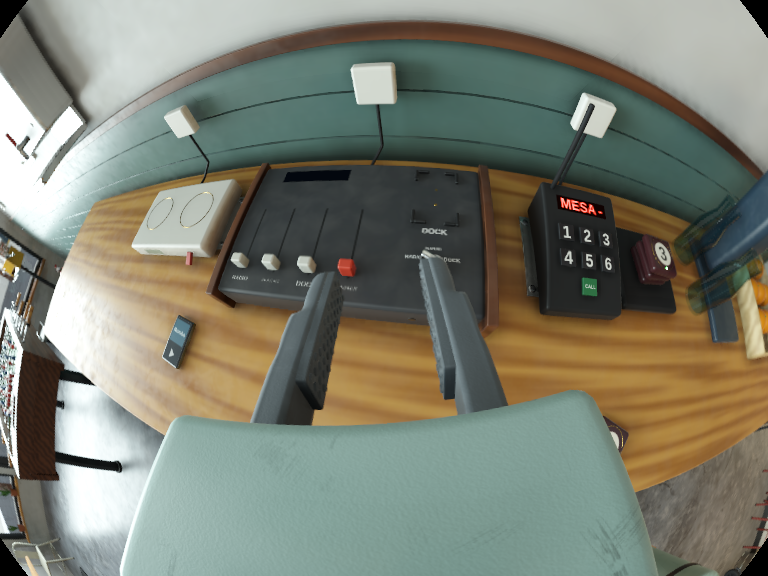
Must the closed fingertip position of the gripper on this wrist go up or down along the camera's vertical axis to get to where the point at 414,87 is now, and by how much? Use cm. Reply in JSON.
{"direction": "up", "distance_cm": 32.0}

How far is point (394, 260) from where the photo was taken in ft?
1.160

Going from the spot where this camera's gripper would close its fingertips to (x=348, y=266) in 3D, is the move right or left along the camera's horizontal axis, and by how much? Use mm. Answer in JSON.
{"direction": "left", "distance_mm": 41}

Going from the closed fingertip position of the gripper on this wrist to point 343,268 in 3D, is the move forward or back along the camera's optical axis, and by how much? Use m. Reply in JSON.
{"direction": "forward", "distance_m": 0.194}

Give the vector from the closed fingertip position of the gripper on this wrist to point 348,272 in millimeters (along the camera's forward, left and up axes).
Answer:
(202, 42, 8)

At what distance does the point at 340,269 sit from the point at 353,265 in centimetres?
1.7

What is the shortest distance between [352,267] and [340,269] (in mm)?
15

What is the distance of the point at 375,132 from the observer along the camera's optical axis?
0.474m

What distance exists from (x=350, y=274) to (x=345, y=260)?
0.066ft

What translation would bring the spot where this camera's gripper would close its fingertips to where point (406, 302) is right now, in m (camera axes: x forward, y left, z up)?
(0.195, -0.029, -0.029)

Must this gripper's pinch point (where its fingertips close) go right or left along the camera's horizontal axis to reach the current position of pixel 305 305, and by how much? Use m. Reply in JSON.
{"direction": "left", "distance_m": 0.028}

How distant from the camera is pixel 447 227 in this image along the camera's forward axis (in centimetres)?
36.7

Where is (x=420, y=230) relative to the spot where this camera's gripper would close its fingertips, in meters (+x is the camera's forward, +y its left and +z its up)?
(0.234, -0.051, 0.067)

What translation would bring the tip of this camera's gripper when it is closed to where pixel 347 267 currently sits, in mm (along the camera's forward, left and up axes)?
(193, 42, 13)

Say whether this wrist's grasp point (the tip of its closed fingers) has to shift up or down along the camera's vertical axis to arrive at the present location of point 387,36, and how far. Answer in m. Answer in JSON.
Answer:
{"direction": "up", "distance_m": 0.346}

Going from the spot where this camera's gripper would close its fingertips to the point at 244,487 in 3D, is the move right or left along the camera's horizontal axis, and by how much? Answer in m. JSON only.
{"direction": "left", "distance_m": 0.020}

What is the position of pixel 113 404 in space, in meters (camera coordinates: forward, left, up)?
(1.209, 2.015, -0.868)

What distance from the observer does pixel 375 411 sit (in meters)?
0.338

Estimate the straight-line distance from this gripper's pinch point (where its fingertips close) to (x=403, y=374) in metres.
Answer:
0.255

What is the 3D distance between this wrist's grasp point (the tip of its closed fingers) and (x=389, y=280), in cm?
20.9
